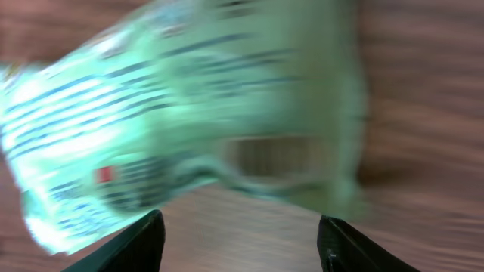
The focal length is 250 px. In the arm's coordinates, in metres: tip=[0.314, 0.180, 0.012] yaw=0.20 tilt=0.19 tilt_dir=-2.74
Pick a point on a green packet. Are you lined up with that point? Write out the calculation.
Green packet: pixel (207, 95)
Where the gripper would land: (247, 193)
Error right in the image: about -0.013 m
Error up in the image: about 0.047 m
Image right, in the arm's axes = (cos(yaw), sin(yaw)) = (cos(0.20), sin(0.20)) = (0.980, 0.199)
Image up, in the arm's axes = (-sin(yaw), cos(yaw)) = (-0.199, 0.980)
Move = error right * image right + error up * image up = -0.013 * (0.980, 0.199) + 0.047 * (-0.199, 0.980) = (-0.022, 0.043) m
Target = tip + move = (0.314, 0.180) + (-0.022, 0.043) = (0.292, 0.223) m
Length of the move = sqrt((-0.022)^2 + 0.043^2) = 0.048 m
Lined up (within 0.02 m)? 0.048 >= 0.02, so no
